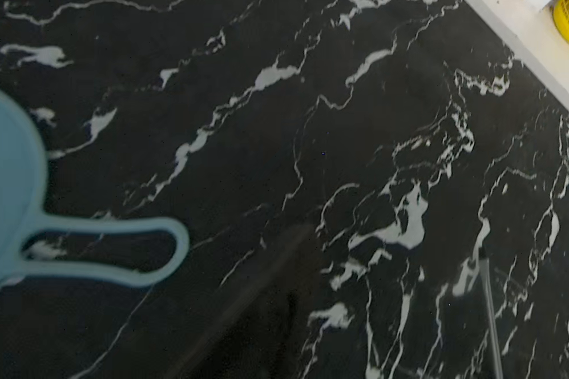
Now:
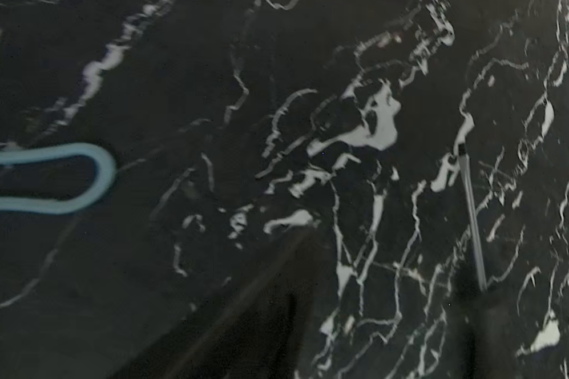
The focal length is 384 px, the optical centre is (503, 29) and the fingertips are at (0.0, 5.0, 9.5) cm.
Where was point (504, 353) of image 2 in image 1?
out of view
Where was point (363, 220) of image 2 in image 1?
[392, 319]
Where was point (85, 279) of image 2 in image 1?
[148, 358]
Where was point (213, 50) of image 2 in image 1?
[279, 141]
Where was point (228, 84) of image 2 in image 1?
[288, 174]
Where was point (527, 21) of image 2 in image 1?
[534, 135]
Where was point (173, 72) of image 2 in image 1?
[245, 158]
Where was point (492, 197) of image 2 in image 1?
[506, 306]
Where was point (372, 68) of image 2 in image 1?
[406, 168]
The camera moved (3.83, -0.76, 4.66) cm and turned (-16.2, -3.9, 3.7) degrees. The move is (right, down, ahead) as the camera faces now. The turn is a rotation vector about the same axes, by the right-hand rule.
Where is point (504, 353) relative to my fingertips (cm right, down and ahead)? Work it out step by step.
In image 1: out of view, so can't triangulate
Depth ≈ 22.3 cm
Right of the camera ≈ 0.1 cm
Down from the camera ≈ 17.6 cm
From the fingertips = (right, down, depth) − fingertips = (0.1, 17.6, 22.3) − (0.0, 5.0, 9.5) = (0.1, 12.6, 12.8) cm
Between the fingers? no
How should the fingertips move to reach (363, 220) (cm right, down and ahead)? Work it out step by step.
In image 1: (392, 319)
Lens distortion: small
With the camera's turn undone = (392, 319) rotated by (16.2, 3.9, -3.7) degrees = (447, 177)
Disparity in x = 447 − 363 = 84 px
Pixels from centre = 447 − 503 = -56 px
Depth = (focal length × move right − pixels from centre × move ahead) ÷ disparity = (384 × 3.83 − (-56) × 4.66) ÷ 84 = (1470.72 − (-260.96)) ÷ 84 = 1731.68 ÷ 84 = 20.6 cm
Right of the camera ≈ -7.5 cm
Down from the camera ≈ 9.6 cm
From the fingertips = (right, down, depth) − fingertips = (-7.5, 9.6, 20.6) − (0.0, 5.0, 9.5) = (-7.5, 4.6, 11.1) cm
Between the fingers? no
